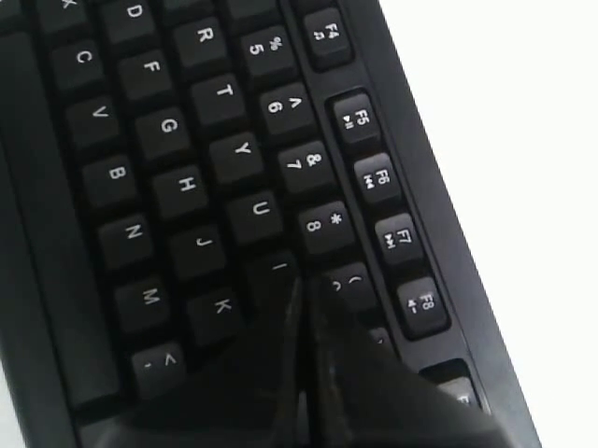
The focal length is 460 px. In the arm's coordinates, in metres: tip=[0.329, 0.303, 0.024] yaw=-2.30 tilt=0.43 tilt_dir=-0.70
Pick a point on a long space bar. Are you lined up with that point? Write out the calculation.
Long space bar: pixel (61, 259)
Going straight down, the gripper lands at: (303, 325)
Error right in the image ≈ -0.072 m
Error up in the image ≈ 0.018 m
Image right, in the arm's axes = (cos(yaw), sin(yaw)) = (cos(-2.30), sin(-2.30)) = (-0.666, -0.746)
Image up, in the arm's axes = (-sin(yaw), cos(yaw)) = (0.746, -0.666)
Move = error right * image right + error up * image up = -0.072 * (-0.666, -0.746) + 0.018 * (0.746, -0.666) = (0.061, 0.042) m
New position = tip + move = (0.329, 0.303) + (0.061, 0.042) = (0.390, 0.345) m
Length of the move = sqrt(0.061^2 + 0.042^2) = 0.074 m
Lined up (within 0.02 m)? 0.074 >= 0.02, so no
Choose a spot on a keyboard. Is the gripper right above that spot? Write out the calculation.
Keyboard: pixel (208, 153)
Going straight down, the gripper lands at: (303, 325)
Error right in the image ≈ -0.029 m
Error up in the image ≈ 0.051 m
Image right, in the arm's axes = (cos(yaw), sin(yaw)) = (cos(-2.30), sin(-2.30)) = (-0.666, -0.746)
Image up, in the arm's axes = (-sin(yaw), cos(yaw)) = (0.746, -0.666)
Move = error right * image right + error up * image up = -0.029 * (-0.666, -0.746) + 0.051 * (0.746, -0.666) = (0.057, -0.012) m
New position = tip + move = (0.329, 0.303) + (0.057, -0.012) = (0.386, 0.291) m
Length of the move = sqrt(0.057^2 + (-0.012)^2) = 0.058 m
Lined up (within 0.02 m)? 0.058 >= 0.02, so no
